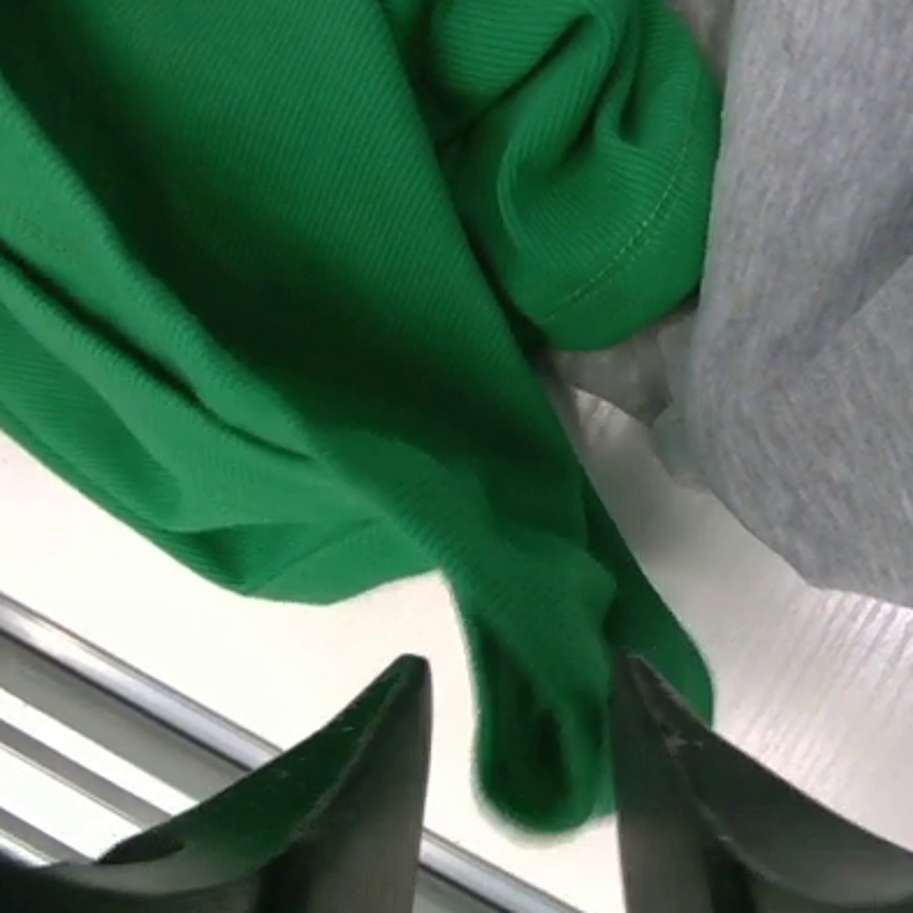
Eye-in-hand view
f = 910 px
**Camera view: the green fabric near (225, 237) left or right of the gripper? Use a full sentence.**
From the hand's current position, the green fabric is to the left.

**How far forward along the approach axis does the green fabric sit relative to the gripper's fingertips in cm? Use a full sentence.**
Ignoring sideways offset, the green fabric is ahead of the fingertips along the gripper's pointing direction by 8.0 cm.

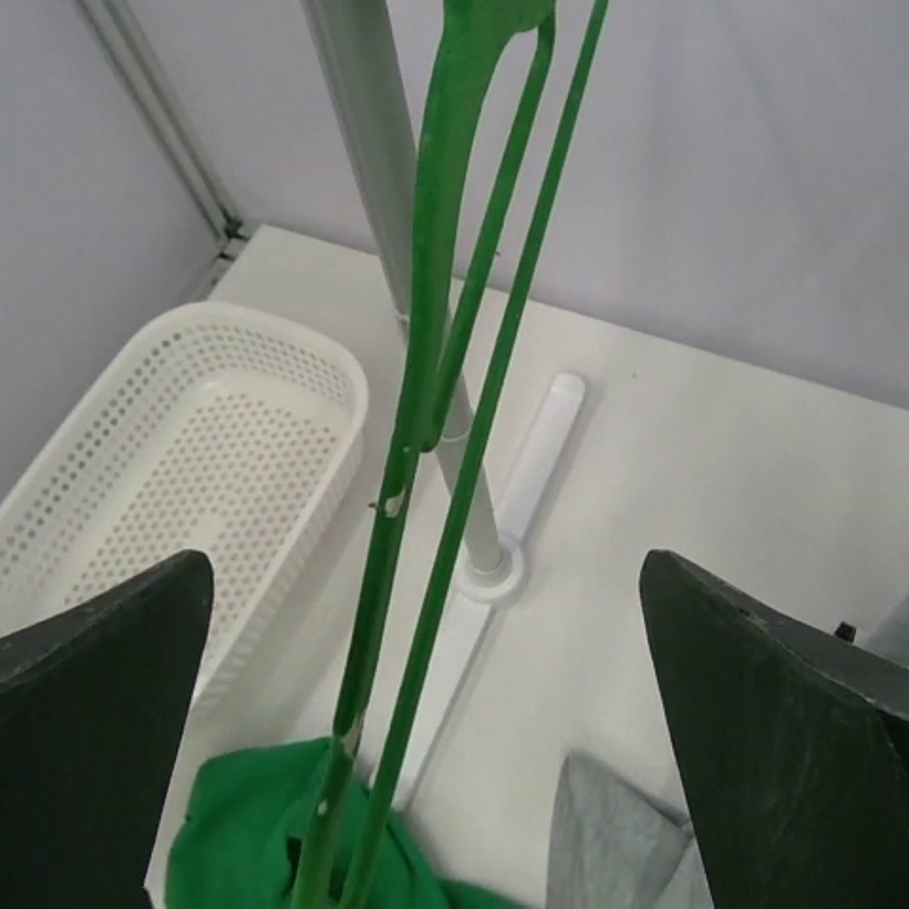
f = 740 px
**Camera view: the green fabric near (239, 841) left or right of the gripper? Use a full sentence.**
From the hand's current position, the green fabric near (239, 841) is to the left.

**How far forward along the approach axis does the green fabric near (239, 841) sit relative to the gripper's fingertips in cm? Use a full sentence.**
Ignoring sideways offset, the green fabric near (239, 841) is ahead of the fingertips along the gripper's pointing direction by 4.3 cm.

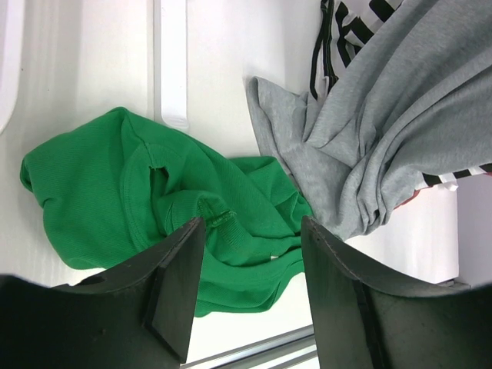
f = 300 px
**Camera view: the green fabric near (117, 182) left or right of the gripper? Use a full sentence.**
From the hand's current position, the green fabric is to the left.

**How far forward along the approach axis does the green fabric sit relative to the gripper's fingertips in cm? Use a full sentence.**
Ignoring sideways offset, the green fabric is ahead of the fingertips along the gripper's pointing direction by 9.6 cm.

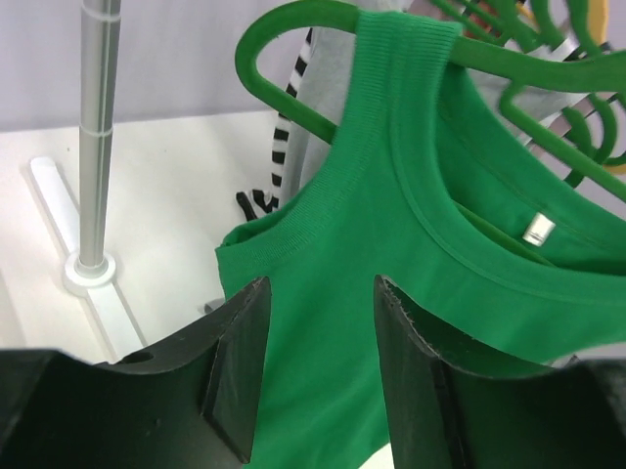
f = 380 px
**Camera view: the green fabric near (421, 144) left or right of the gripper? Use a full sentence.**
From the hand's current position, the green fabric is to the right.

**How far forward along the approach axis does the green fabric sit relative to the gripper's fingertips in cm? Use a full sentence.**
Ignoring sideways offset, the green fabric is ahead of the fingertips along the gripper's pointing direction by 9.1 cm.

